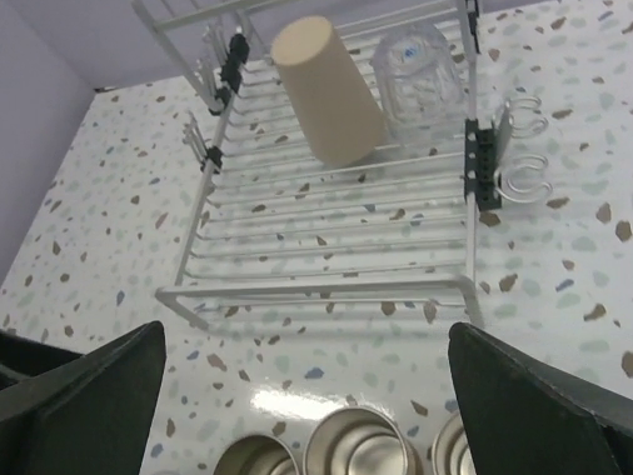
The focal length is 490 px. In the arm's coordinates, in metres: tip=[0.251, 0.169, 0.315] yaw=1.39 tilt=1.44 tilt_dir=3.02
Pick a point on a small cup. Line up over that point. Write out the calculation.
Small cup: at (363, 471)
Going straight down, the gripper lands at: (447, 467)
Error right in the picture ≈ -0.081 m
Error up in the picture ≈ 0.013 m
Picture right, in the arm's axes = (cos(yaw), sin(yaw)) = (cos(1.39), sin(1.39)) = (0.180, 0.984)
Picture up, in the arm's axes = (-sin(yaw), cos(yaw)) = (-0.984, 0.180)
Move = error right × picture right + error up × picture up = -0.081 × (0.180, 0.984) + 0.013 × (-0.984, 0.180) = (-0.027, -0.077) m
New position = tip + move = (0.251, 0.169) + (-0.027, -0.077) = (0.224, 0.092) m
Length of the move = √((-0.027)² + (-0.077)²) = 0.082 m
Lined up already (within 0.02 m)? 0.082 ≥ 0.02, so no
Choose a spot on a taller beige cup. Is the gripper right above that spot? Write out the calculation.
Taller beige cup: at (340, 118)
Going straight down, the gripper lands at: (447, 467)
Error right in the picture ≈ -0.048 m
Error up in the picture ≈ 0.320 m
Picture right, in the arm's axes = (cos(yaw), sin(yaw)) = (cos(1.39), sin(1.39)) = (0.180, 0.984)
Picture up, in the arm's axes = (-sin(yaw), cos(yaw)) = (-0.984, 0.180)
Move = error right × picture right + error up × picture up = -0.048 × (0.180, 0.984) + 0.320 × (-0.984, 0.180) = (-0.324, 0.010) m
New position = tip + move = (0.251, 0.169) + (-0.324, 0.010) = (-0.073, 0.179) m
Length of the move = √((-0.324)² + 0.010²) = 0.324 m
Lined up (within 0.02 m)? 0.324 ≥ 0.02, so no
